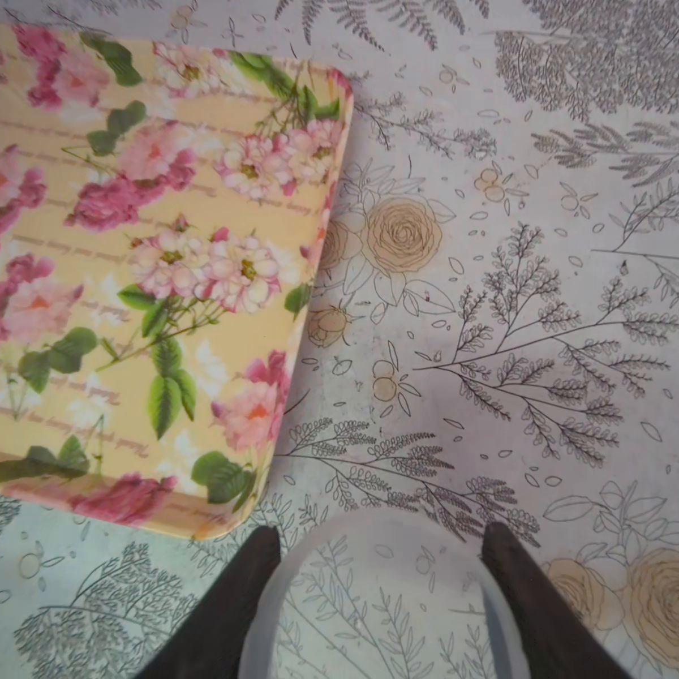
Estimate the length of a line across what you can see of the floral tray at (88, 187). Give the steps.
Physical size ~ 22.3 cm
Edge pixels: (36, 500), (102, 35)
Size in the image = sqrt((102 - 36)**2 + (500 - 35)**2) = 470 px
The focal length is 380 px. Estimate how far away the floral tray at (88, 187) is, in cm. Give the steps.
Depth = focal length * physical size / size in the image = 380 * 22.3 / 470 = 18.0 cm
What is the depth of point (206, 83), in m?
0.212
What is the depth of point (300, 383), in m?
0.173
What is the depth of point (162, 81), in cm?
21.4
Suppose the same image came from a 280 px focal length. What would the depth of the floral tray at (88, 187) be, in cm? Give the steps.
Depth = focal length * physical size / size in the image = 280 * 22.3 / 470 = 13.3 cm
